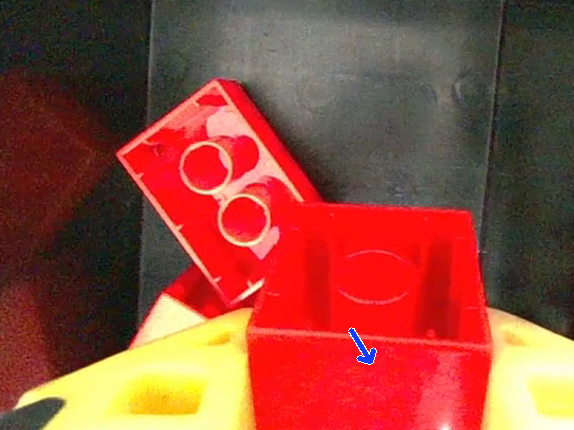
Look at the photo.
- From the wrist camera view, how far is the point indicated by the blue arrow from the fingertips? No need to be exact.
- 24mm
